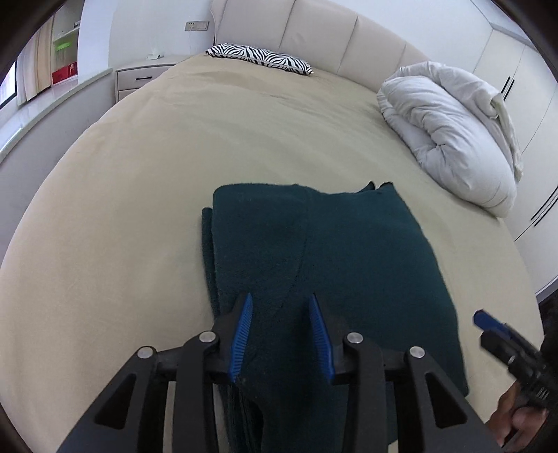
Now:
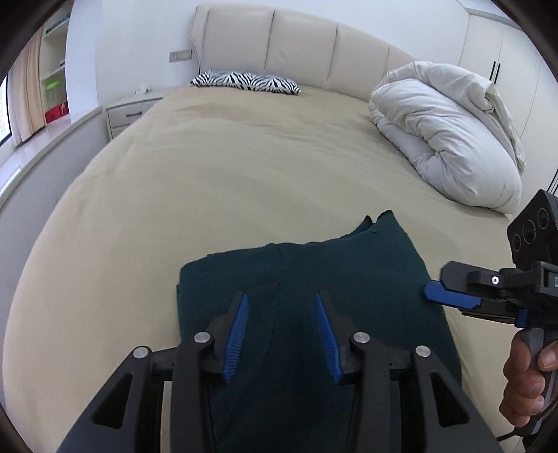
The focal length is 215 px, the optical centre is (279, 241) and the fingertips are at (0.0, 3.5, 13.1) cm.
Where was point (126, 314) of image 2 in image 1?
[146, 245]
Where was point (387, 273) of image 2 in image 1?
[392, 226]
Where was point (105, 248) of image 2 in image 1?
[124, 183]
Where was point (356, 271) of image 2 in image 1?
[365, 218]
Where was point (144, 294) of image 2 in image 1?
[167, 225]
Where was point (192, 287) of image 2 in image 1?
[225, 209]
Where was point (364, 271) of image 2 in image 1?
[372, 220]
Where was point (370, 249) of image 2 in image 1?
[376, 205]
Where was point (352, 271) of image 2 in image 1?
[362, 218]
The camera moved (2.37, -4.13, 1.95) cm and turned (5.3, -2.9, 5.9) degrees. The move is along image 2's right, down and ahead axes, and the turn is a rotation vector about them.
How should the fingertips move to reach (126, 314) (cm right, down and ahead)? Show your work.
In image 1: (146, 245)
Lens distortion: too large to triangulate
Depth ≈ 14.2 cm
Right of the camera ≈ -13.1 cm
Down from the camera ≈ 6.3 cm
From the fingertips = (right, down, depth) - fingertips = (-13.1, 6.3, 14.2) - (0.0, 3.5, 13.1) = (-13.1, 2.8, 1.1) cm
Between the fingers? no
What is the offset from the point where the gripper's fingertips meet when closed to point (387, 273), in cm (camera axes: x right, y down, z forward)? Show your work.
In image 1: (392, 226)
Lens distortion: too large to triangulate
Depth ≈ 19.0 cm
Right of the camera ≈ 10.6 cm
Down from the camera ≈ 3.1 cm
From the fingertips = (right, down, depth) - fingertips = (10.6, 3.1, 19.0) - (0.0, 3.5, 13.1) = (10.6, -0.4, 5.9) cm
Between the fingers? no
